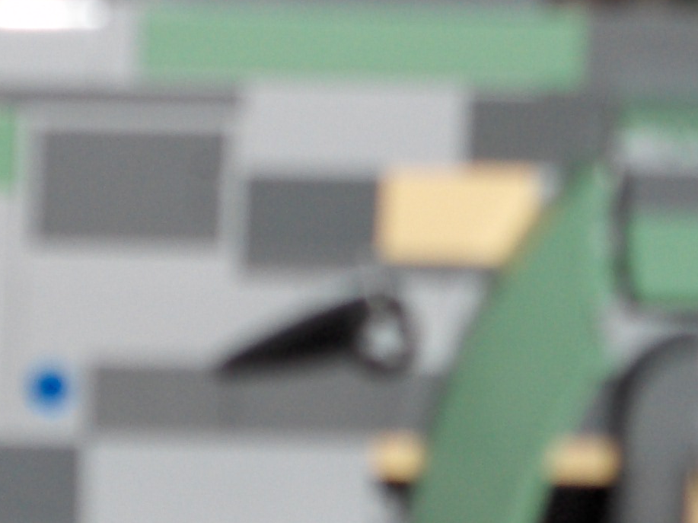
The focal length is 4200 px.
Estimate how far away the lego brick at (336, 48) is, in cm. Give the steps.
Opposite edges: (138, 37), (586, 48)
Physical size ≈ 4.8 cm
Apparent size = √((586 − 138)² + (48 − 37)²) = 448 px
Distance from the camera = focal length × physical size / apparent size = 4200 × 4.8 / 448 = 45.0 cm
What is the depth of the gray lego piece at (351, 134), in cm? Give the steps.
Opposite edges: (237, 127), (467, 127)
Physical size ≈ 2.5 cm
Apparent size = 467 − 237 = 230 px
Distance from the camera = focal length × physical size / apparent size = 4200 × 2.5 / 230 = 45.7 cm
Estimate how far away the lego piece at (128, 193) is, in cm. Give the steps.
Opposite edges: (38, 183), (219, 187)
Physical size ≈ 2.0 cm
Apparent size = √((219 − 38)² + (187 − 183)²) = 181 px
Distance from the camera = focal length × physical size / apparent size = 4200 × 2.0 / 181 = 46.4 cm
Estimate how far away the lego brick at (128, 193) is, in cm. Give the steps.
Opposite edges: (38, 183), (218, 188)
Physical size ≈ 2.0 cm
Apparent size = √((218 − 38)² + (188 − 183)²) = 180 px
Distance from the camera = focal length × physical size / apparent size = 4200 × 2.0 / 180 = 46.7 cm
